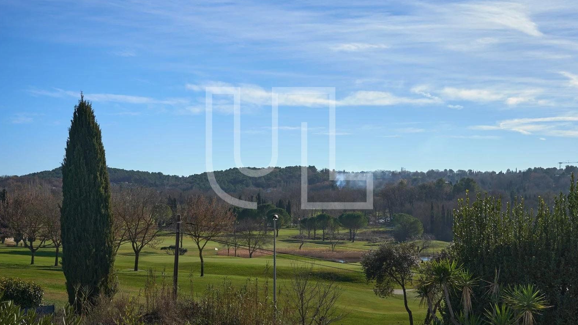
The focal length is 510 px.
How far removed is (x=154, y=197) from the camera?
232 feet

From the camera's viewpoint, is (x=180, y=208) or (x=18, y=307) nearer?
(x=18, y=307)

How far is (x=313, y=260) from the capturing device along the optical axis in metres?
42.8

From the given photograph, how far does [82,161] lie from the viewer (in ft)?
66.5

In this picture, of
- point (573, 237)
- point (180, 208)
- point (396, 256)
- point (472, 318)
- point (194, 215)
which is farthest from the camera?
point (180, 208)

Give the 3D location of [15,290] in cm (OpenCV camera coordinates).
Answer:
(-1057, 494, 2002)

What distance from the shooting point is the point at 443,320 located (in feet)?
39.6

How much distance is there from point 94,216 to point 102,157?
2.40 meters

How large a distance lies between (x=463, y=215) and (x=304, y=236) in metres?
66.8

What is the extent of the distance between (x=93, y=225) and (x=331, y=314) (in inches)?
391

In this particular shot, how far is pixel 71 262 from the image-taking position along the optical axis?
65.9 feet

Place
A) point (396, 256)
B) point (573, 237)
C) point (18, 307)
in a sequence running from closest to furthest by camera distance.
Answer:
point (18, 307), point (573, 237), point (396, 256)

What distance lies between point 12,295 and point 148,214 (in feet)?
68.8

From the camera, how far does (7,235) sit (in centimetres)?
4607

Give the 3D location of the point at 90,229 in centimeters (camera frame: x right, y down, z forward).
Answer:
(-777, 262, 2016)

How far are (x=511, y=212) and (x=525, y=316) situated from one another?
14.8 feet

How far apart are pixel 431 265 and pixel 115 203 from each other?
32.9m

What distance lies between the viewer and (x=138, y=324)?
865 cm

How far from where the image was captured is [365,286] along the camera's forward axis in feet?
118

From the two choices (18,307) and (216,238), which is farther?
(216,238)

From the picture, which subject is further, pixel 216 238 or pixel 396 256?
pixel 216 238

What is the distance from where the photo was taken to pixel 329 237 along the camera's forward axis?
78.3 meters

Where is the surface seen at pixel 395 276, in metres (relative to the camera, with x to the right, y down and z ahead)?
(5.75, 6.13, 27.84)
